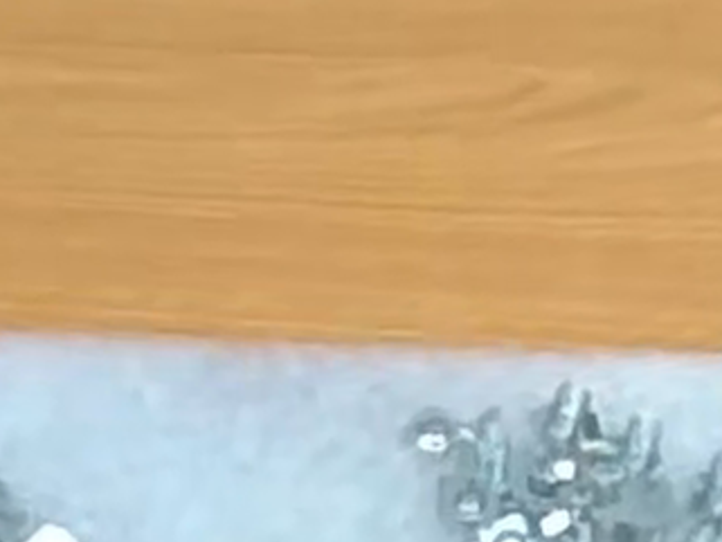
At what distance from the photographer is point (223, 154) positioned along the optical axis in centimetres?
36.9

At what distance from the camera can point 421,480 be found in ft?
1.020

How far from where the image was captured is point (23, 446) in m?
0.314

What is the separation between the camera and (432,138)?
1.223 ft

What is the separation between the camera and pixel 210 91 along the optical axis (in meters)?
0.379

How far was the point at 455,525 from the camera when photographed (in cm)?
30.6

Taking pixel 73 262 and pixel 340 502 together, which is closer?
pixel 340 502

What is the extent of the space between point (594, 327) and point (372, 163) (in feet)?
0.192

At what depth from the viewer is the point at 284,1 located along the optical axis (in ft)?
1.296

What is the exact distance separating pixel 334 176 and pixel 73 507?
94 mm

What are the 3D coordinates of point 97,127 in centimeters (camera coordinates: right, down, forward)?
(-5.4, -3.0, 37.1)

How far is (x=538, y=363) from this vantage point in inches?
12.91

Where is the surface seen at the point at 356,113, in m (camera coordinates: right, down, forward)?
(-0.001, -0.032, 0.376)

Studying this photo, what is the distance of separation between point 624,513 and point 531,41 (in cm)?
12.3

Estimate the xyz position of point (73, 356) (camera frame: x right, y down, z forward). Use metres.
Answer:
(-0.052, 0.016, 0.327)

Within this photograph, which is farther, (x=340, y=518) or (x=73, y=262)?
(x=73, y=262)

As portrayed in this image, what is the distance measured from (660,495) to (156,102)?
13.6cm

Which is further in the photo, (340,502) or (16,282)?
(16,282)

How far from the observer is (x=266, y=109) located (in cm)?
37.6

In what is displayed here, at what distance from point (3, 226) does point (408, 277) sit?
81mm

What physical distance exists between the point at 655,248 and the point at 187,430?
0.330 feet
